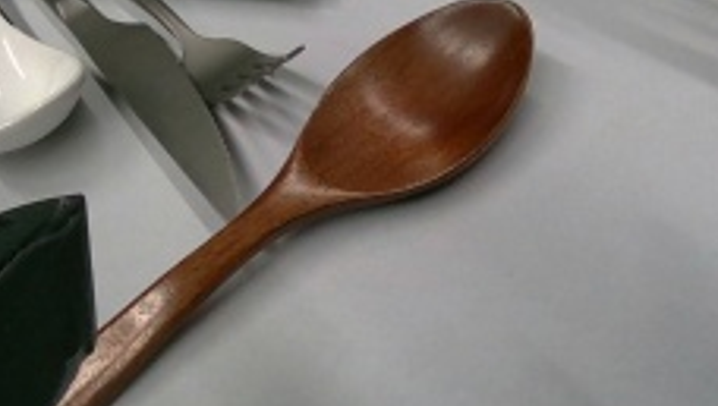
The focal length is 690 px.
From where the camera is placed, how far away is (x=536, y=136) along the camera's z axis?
16.5cm

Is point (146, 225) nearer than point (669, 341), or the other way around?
point (669, 341)

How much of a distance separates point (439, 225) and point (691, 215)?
0.053 metres

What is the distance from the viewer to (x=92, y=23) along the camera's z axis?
0.722 feet

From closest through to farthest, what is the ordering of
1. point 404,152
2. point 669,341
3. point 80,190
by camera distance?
1. point 669,341
2. point 404,152
3. point 80,190

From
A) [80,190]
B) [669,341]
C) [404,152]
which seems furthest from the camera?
[80,190]

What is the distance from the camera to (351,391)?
13.5 cm

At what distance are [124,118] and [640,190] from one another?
138mm

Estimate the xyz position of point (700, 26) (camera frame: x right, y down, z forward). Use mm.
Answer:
(90, -47, 179)

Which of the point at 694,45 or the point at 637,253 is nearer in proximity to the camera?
the point at 637,253

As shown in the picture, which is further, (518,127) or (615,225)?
(518,127)

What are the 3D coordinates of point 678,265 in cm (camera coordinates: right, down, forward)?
(6.4, 1.3, 13.9)

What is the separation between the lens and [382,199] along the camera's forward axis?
6.16 inches

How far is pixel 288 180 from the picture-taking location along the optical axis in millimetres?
158

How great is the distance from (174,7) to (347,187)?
4.30 inches

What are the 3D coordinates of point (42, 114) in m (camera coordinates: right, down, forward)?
(-0.082, -0.023, 0.175)

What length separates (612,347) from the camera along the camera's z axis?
0.431 ft

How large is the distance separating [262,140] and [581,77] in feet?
0.275

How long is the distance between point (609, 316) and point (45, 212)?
10.5cm

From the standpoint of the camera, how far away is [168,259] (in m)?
0.161

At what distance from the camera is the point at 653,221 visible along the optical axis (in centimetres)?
14.6

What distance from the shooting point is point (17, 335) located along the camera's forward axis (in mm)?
68

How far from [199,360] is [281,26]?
0.108 meters
